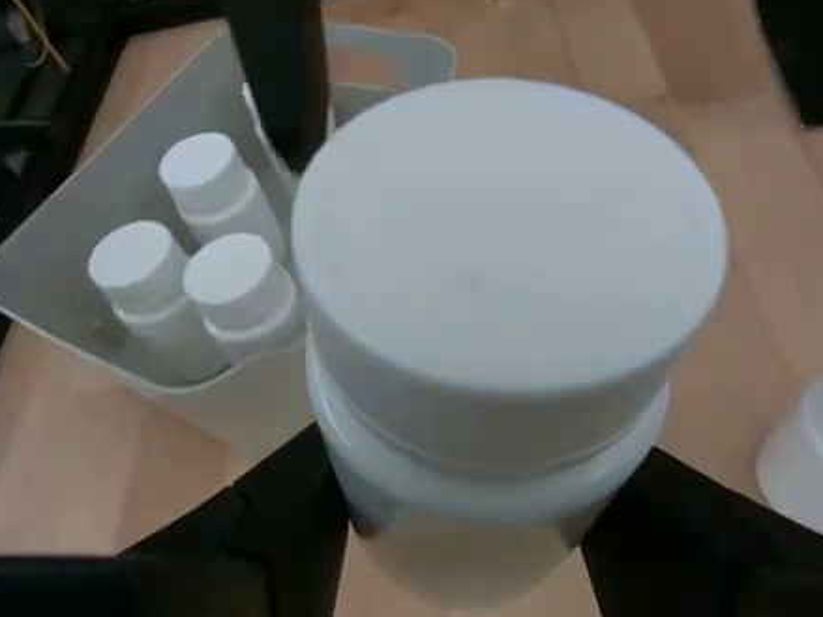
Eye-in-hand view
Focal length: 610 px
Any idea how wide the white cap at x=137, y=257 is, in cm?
roughly 3.4 cm

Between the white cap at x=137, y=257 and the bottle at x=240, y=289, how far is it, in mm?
roughly 52 mm

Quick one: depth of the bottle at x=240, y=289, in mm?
roughly 222 mm

